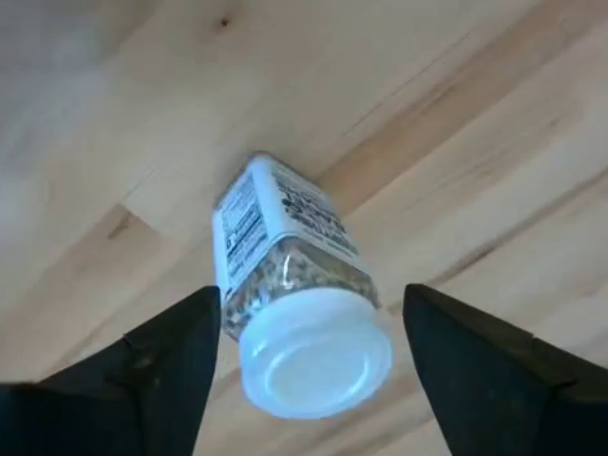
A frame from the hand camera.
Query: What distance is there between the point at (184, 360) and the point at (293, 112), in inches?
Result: Around 5.4 in.
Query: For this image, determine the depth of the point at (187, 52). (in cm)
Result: Around 16.5 cm.
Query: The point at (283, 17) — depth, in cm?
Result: Around 16.6 cm.
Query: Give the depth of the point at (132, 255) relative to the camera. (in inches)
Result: Around 8.3 in.
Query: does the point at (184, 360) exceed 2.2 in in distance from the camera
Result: Yes.
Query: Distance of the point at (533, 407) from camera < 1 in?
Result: No.
